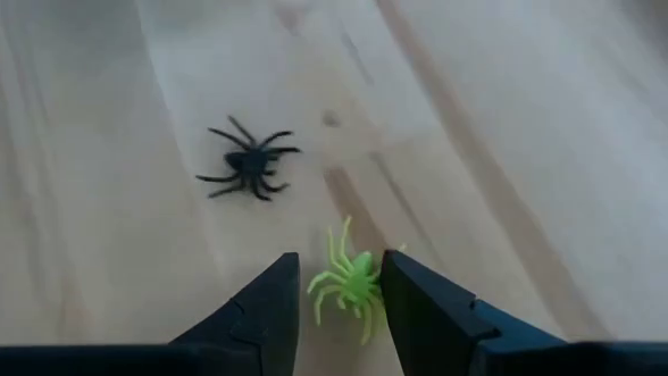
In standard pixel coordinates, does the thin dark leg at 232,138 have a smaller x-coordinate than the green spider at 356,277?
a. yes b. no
a. yes
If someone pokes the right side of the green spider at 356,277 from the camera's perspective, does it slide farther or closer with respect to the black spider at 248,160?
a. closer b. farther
a. closer
